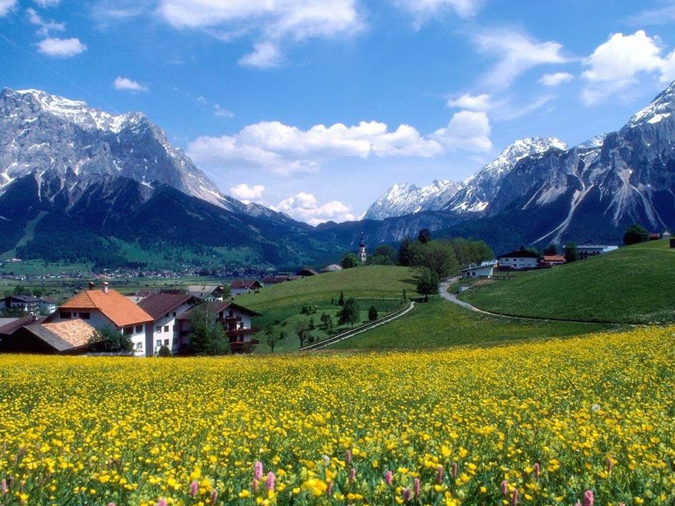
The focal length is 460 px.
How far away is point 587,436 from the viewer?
21.8ft

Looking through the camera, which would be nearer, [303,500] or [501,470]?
[303,500]

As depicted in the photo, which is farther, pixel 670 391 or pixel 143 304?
pixel 143 304

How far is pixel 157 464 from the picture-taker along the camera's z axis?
676 cm

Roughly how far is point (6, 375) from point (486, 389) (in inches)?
926

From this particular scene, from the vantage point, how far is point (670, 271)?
208 ft

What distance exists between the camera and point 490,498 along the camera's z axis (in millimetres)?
5170

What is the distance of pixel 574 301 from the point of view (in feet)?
207

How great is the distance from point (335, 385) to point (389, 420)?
539cm

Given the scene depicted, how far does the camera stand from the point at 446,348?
39972 millimetres

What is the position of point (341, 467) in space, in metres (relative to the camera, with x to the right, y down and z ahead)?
(0.07, 2.67, 5.78)

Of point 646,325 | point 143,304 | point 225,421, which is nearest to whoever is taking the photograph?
point 225,421

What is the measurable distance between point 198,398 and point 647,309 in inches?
2157

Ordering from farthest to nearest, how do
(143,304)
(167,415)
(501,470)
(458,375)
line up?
(143,304) → (458,375) → (167,415) → (501,470)

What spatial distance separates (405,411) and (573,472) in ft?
14.8

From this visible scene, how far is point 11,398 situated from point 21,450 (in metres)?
12.9

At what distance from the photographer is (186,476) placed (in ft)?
18.2

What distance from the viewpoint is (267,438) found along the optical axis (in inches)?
315

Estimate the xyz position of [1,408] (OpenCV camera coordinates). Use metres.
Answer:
(-10.26, 4.77, 14.99)

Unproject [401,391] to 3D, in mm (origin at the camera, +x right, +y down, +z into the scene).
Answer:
(1760, 3796, 12595)

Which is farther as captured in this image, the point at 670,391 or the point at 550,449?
the point at 670,391

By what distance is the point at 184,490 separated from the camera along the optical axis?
5280mm

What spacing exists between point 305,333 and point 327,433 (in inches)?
2841
